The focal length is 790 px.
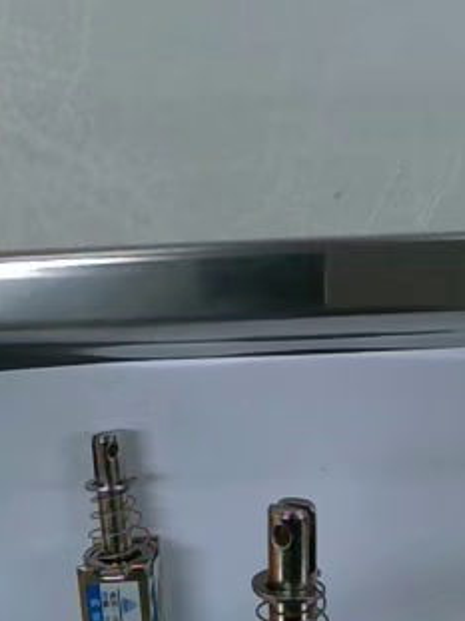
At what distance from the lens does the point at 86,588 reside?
143 mm

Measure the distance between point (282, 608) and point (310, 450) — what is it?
64 mm

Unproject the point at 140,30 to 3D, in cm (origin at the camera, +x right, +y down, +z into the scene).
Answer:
(-1.7, -5.1, 15.2)

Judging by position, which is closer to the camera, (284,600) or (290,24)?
(284,600)

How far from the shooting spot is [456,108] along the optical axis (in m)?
0.15

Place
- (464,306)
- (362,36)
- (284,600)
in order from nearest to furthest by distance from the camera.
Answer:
1. (284,600)
2. (464,306)
3. (362,36)

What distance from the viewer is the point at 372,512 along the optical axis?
15.6cm

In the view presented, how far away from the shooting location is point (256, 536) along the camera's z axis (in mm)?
157

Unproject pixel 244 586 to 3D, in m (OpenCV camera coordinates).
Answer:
(0.002, 0.057, 0.158)

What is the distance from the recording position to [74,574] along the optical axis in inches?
6.23

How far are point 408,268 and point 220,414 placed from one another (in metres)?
0.05

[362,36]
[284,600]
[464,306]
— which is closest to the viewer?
[284,600]

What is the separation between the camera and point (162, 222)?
0.15 metres

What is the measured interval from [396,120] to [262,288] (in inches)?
1.99

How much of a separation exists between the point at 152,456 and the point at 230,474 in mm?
16

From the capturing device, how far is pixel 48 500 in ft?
0.52

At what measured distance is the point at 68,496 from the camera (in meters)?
0.16

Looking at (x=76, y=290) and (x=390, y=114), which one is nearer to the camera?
(x=76, y=290)

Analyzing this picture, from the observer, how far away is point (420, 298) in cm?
12.4

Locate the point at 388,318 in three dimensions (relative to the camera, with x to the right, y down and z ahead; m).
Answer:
(0.026, 0.001, 0.128)

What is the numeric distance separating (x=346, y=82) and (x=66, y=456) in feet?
0.30

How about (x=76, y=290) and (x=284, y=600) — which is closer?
(x=284, y=600)
